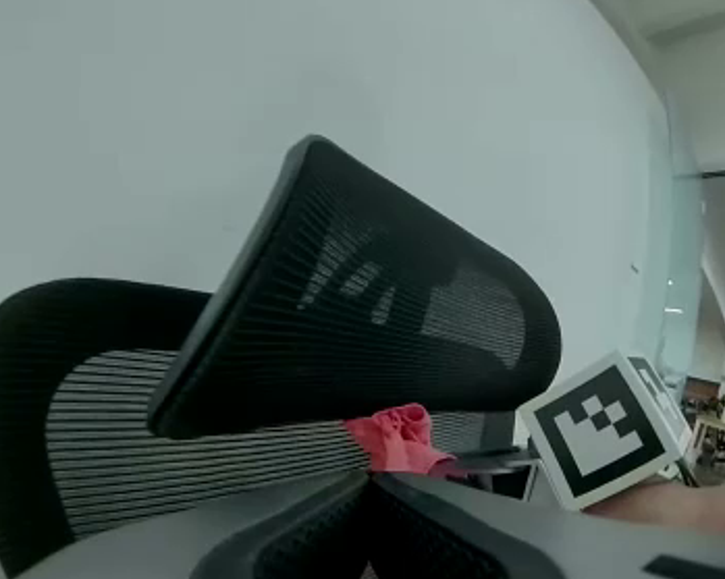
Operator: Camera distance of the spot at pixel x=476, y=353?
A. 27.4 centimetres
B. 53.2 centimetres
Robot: A
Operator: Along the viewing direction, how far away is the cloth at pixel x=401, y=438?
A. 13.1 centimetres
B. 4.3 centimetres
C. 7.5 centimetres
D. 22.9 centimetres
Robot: D
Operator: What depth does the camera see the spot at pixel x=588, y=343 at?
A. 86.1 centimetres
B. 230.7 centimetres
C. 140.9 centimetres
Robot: A
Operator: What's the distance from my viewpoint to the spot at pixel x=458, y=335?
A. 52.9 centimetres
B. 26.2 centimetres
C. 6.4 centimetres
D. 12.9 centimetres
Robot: B
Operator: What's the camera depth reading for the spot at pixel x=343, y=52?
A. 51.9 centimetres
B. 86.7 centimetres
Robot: A
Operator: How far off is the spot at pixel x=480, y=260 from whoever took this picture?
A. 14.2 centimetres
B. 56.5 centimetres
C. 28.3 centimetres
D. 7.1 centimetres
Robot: C
